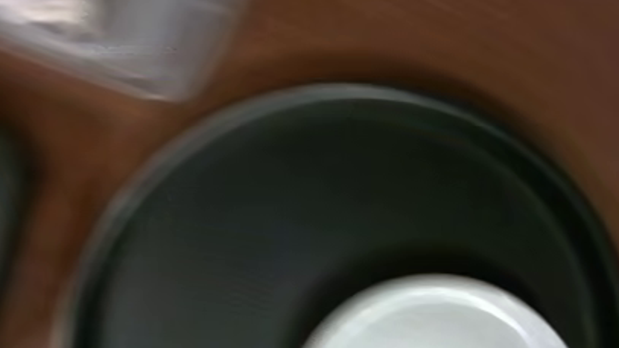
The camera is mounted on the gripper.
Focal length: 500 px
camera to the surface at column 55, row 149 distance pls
0.315 meters.
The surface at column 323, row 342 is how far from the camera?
0.314 meters.
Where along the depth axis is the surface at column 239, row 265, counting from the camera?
0.319 meters.
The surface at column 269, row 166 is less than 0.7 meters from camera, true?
Yep.
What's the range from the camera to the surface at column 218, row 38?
0.323 meters.
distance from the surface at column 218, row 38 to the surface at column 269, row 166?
0.089 meters.
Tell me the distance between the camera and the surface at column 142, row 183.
0.307 meters.
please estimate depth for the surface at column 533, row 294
0.328 meters.
